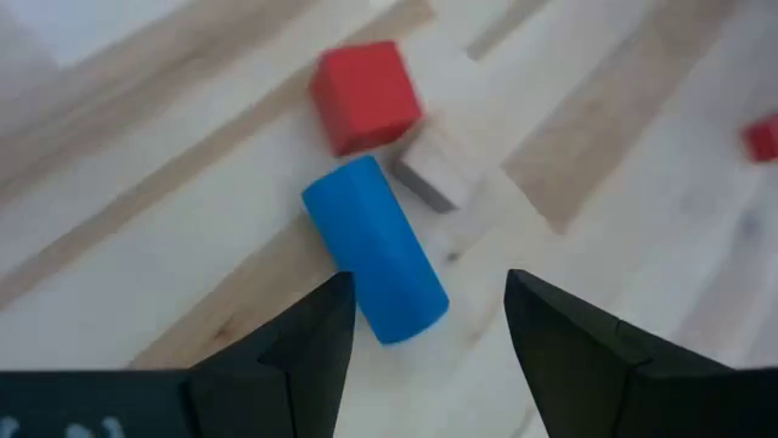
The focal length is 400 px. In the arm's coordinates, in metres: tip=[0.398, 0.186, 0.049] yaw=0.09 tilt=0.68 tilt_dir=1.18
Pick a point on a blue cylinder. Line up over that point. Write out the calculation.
Blue cylinder: pixel (373, 247)
Going straight down, the gripper lands at: (401, 294)
Offset right in the image ≈ -0.011 m
Offset up in the image ≈ 0.015 m
Image right, in the arm's axes = (cos(yaw), sin(yaw)) = (cos(0.09), sin(0.09)) = (0.996, 0.090)
Image up, in the arm's axes = (-sin(yaw), cos(yaw)) = (-0.090, 0.996)
Move = offset right · image right + offset up · image up = -0.011 · (0.996, 0.090) + 0.015 · (-0.090, 0.996) = (-0.012, 0.014) m
New position = tip + move = (0.398, 0.186) + (-0.012, 0.014) = (0.386, 0.200) m
Distance to move = √((-0.012)² + 0.014²) = 0.018 m
Lined up already (within 0.02 m)? 0.018 < 0.02, so yes
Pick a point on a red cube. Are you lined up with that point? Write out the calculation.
Red cube: pixel (364, 93)
Going straight down, the gripper lands at: (401, 294)
Offset right in the image ≈ -0.016 m
Offset up in the image ≈ 0.068 m
Image right, in the arm's axes = (cos(yaw), sin(yaw)) = (cos(0.09), sin(0.09)) = (0.996, 0.090)
Image up, in the arm's axes = (-sin(yaw), cos(yaw)) = (-0.090, 0.996)
Move = offset right · image right + offset up · image up = -0.016 · (0.996, 0.090) + 0.068 · (-0.090, 0.996) = (-0.022, 0.066) m
New position = tip + move = (0.398, 0.186) + (-0.022, 0.066) = (0.376, 0.252) m
Distance to move = √((-0.022)² + 0.066²) = 0.070 m
Lined up (within 0.02 m)? 0.070 ≥ 0.02, so no
